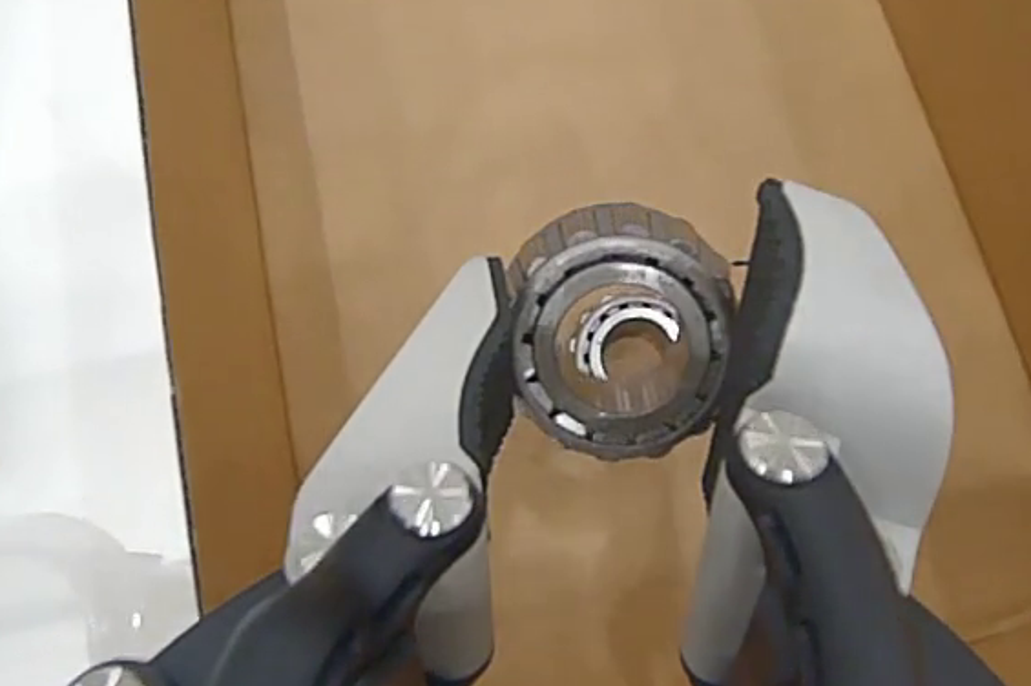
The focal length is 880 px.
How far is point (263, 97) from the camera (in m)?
0.27
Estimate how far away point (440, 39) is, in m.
0.27
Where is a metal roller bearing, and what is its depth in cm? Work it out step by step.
Position in the image: (619, 298)
Edge pixels: (614, 203), (630, 456)
Span in pixels = √((630 - 614)² + (456 - 203)²) = 254 px
Actual span ≈ 3.8 cm
Depth = focal length × actual span / span in pixels = 880 × 3.8 / 254 = 13.2 cm
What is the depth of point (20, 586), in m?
0.23
